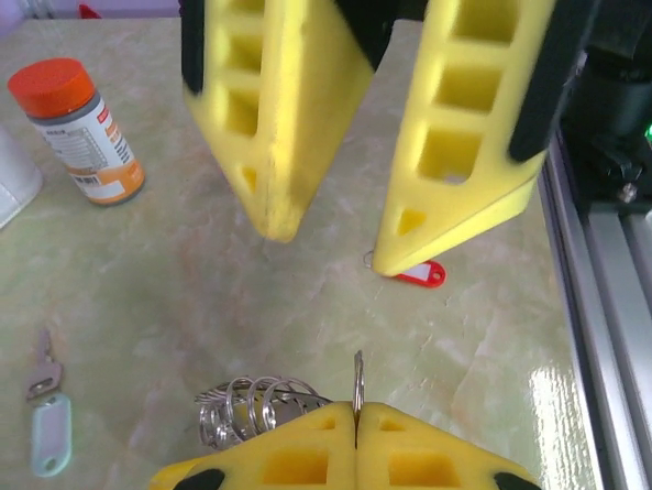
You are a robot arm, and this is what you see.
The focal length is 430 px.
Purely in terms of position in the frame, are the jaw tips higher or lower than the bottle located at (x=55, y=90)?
In the frame, the jaw tips appear lower than the bottle located at (x=55, y=90).

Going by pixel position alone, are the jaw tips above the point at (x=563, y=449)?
Yes.

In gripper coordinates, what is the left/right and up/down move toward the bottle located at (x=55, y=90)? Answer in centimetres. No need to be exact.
You'd move 21 cm left and 3 cm up.

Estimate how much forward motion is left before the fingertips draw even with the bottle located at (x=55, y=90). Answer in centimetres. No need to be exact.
Looks like 25 cm.

